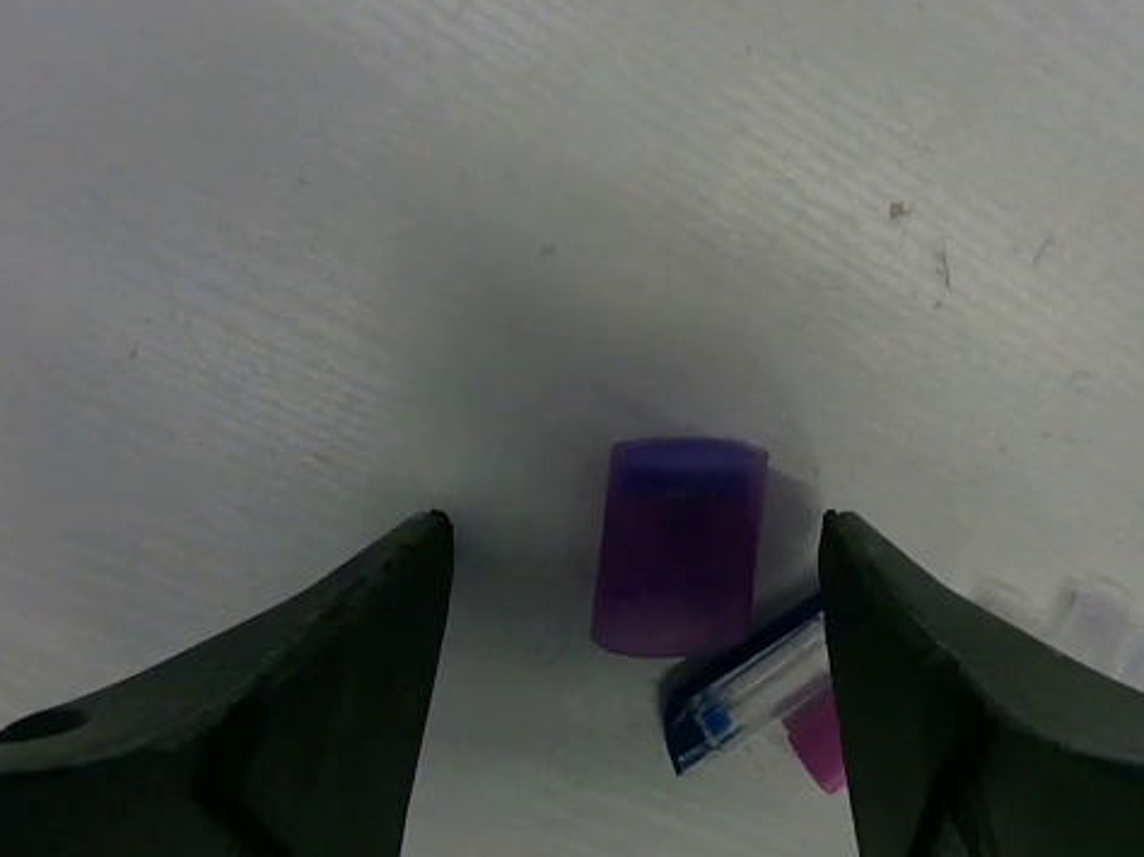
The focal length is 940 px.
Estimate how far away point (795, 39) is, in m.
0.14
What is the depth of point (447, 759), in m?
0.16
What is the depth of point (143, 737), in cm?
7.0
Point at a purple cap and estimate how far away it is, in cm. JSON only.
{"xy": [681, 500], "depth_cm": 14.6}
